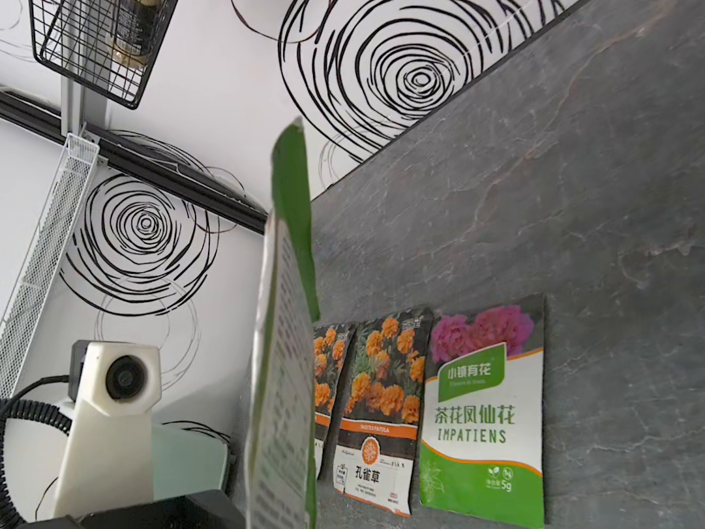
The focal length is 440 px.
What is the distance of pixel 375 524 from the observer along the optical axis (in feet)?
1.283

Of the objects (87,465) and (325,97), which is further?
(325,97)

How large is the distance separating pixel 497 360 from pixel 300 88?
1.432 feet

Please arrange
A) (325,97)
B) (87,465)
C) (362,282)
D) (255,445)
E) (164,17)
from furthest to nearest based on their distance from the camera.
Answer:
1. (325,97)
2. (362,282)
3. (164,17)
4. (87,465)
5. (255,445)

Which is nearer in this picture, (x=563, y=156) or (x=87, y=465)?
(x=87, y=465)

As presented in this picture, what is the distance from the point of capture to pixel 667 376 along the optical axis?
10.77 inches

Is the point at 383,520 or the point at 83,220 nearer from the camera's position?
the point at 383,520

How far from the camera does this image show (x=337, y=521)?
0.428 meters

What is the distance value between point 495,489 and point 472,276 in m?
0.165

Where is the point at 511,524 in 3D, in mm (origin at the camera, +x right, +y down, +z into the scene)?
(100, 159, 303)

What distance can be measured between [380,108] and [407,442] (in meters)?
0.413

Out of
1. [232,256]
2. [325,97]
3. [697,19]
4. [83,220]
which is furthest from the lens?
[232,256]

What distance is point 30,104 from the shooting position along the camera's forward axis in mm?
678

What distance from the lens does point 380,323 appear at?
0.486 meters

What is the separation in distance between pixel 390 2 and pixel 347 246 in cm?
26.3

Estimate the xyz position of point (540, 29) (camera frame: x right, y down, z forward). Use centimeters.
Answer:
(17.2, -20.9, 49.7)

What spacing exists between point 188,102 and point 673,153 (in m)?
0.600

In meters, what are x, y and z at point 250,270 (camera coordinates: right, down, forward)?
(-0.212, 0.012, 0.876)

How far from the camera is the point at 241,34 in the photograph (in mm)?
558

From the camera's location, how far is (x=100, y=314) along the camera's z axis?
2.287 ft

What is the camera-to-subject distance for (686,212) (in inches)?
11.91

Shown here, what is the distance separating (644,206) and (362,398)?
0.275 m

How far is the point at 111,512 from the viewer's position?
0.170m
